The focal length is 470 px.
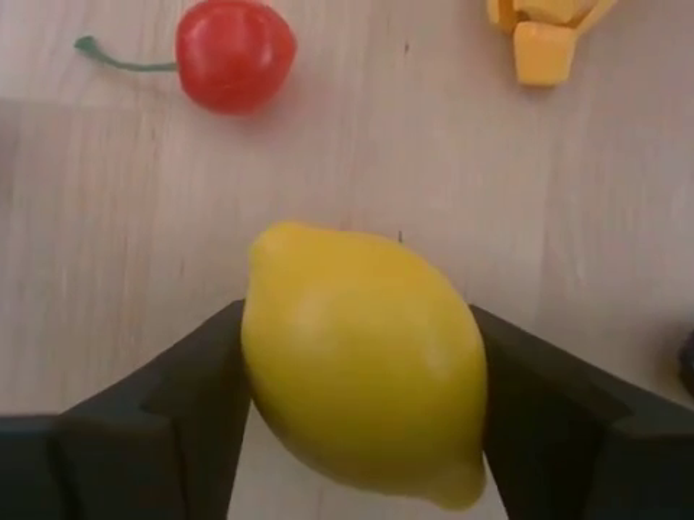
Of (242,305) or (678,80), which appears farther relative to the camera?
(678,80)

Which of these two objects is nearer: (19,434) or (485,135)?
(19,434)

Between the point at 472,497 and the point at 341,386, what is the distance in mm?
39

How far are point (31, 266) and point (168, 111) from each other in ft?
0.17

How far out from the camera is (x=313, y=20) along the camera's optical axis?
0.380ft

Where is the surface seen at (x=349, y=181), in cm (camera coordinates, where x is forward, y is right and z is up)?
(11.6, 0.0, 1.9)

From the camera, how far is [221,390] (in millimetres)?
74

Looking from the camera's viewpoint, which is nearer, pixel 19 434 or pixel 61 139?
pixel 19 434

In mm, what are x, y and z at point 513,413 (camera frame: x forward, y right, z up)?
(83, 29, -27)

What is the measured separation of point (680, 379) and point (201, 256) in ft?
0.37

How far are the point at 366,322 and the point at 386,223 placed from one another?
1.82 inches

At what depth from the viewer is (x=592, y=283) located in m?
0.12

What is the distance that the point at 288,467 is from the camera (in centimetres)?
11.4

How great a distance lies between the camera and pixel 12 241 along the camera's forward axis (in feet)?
0.36

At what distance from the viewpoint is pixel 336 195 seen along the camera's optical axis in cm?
11.6

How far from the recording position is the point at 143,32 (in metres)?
0.11

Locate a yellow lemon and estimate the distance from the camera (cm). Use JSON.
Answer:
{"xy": [363, 363], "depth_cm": 7.4}

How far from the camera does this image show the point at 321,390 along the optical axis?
7.5 centimetres

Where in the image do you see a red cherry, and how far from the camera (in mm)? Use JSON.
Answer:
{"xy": [233, 54], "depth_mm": 92}
